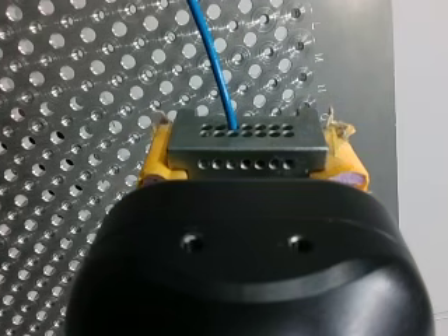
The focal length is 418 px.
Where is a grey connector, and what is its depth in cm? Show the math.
Position in the image: (248, 132)
Endpoints: (168, 143), (325, 143)
Size in the image = 325 - 168 = 157 px
True size ≈ 4.8 cm
Depth = focal length * true size / size in the image = 418 * 4.8 / 157 = 12.8 cm
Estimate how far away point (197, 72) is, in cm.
27.7
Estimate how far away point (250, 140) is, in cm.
12.9
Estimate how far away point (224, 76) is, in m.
0.279
